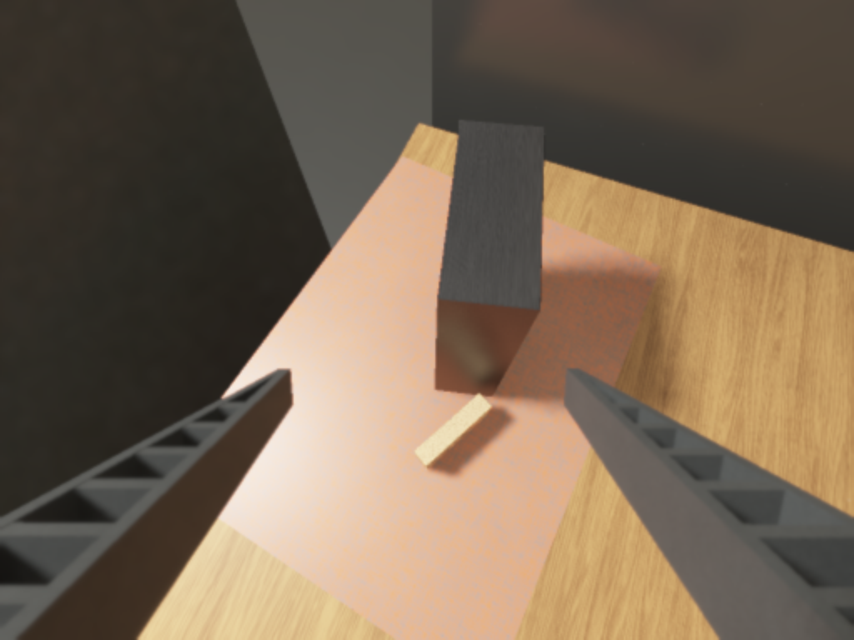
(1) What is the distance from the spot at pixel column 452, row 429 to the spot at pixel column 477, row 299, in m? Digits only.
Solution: 0.208
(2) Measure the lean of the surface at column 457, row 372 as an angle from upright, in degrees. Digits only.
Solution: 0
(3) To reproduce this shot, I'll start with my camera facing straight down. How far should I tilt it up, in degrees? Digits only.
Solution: 23
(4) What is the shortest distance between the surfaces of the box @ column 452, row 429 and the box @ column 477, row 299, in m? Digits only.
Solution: 0.009
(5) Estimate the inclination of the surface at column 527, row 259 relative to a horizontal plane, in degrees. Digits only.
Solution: 0
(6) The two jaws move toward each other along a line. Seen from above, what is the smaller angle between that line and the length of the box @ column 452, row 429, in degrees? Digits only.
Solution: 41
